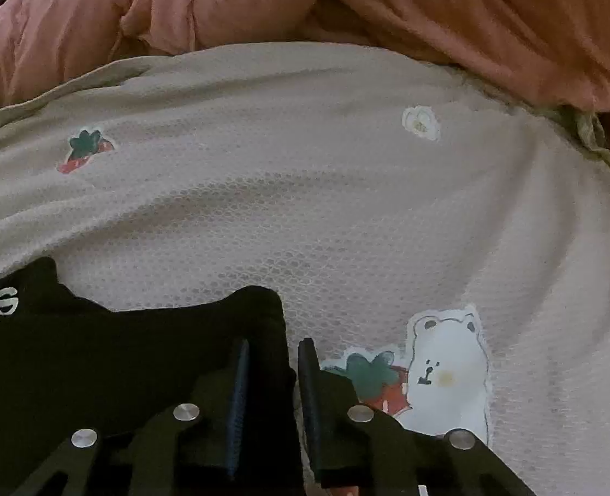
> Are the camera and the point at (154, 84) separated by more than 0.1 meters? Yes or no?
Yes.
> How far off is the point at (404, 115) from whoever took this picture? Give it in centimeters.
25.2 centimeters.
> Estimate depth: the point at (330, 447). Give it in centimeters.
7.0 centimeters.
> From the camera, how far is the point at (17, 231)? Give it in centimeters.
16.9 centimeters.
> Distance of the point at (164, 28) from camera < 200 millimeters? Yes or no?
No.
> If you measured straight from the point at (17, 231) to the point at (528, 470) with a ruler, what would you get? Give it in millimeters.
322 millimeters.
